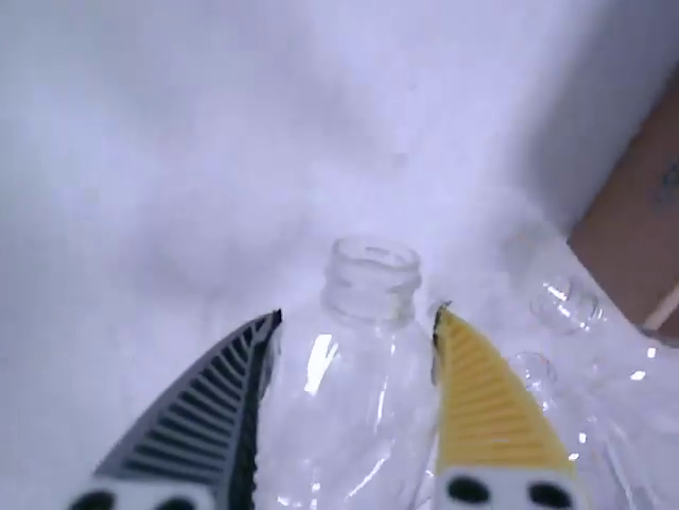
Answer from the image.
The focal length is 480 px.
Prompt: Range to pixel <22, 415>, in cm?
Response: 23.9 cm

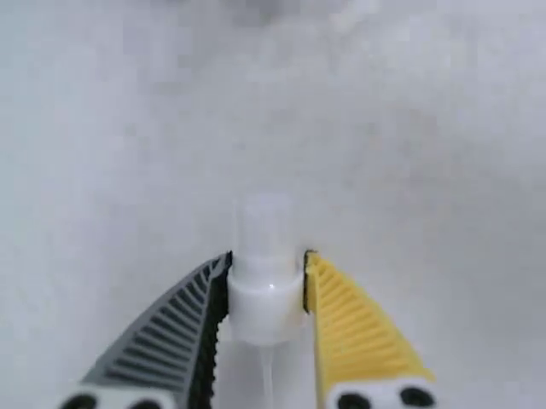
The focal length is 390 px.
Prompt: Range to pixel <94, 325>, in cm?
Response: 17.7 cm

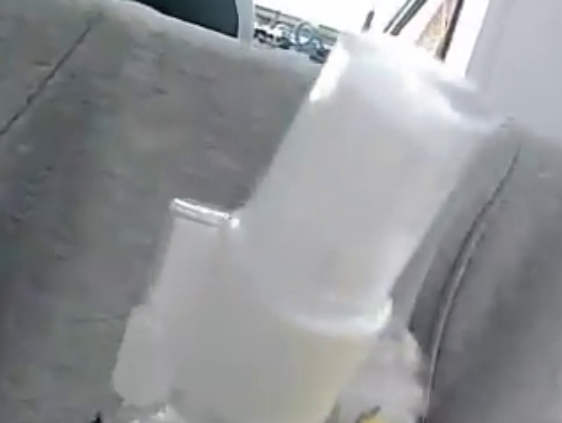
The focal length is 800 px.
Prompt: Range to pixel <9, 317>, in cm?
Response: 32.2 cm

